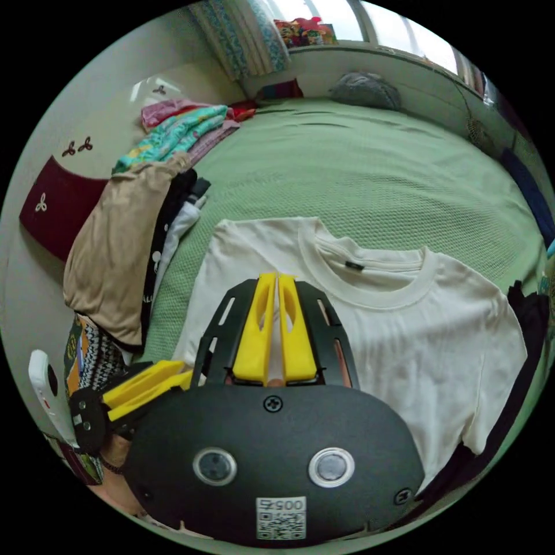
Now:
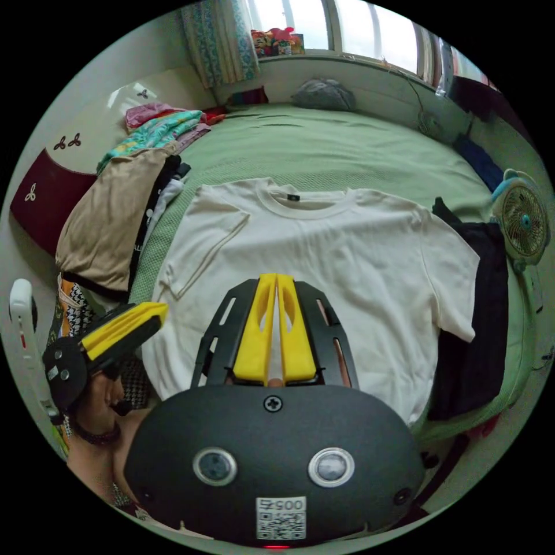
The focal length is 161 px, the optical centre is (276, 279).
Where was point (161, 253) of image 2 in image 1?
[174, 311]
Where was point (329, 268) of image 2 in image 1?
[386, 390]
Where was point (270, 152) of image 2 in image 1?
[315, 167]
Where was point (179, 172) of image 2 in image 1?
[194, 192]
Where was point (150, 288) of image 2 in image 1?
[165, 351]
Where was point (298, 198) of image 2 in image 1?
[360, 267]
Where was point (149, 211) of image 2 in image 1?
[155, 254]
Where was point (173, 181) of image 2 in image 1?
[186, 207]
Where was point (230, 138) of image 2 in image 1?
[262, 140]
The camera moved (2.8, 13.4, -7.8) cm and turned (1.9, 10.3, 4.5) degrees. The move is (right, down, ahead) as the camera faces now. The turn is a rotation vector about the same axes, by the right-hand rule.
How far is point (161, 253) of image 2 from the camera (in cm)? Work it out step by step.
In image 1: (174, 311)
Lens distortion: too large to triangulate
Depth by eye: about 28.4 cm
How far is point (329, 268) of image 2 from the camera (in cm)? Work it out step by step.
In image 1: (386, 390)
Lens distortion: too large to triangulate
Depth by eye: about 22.8 cm
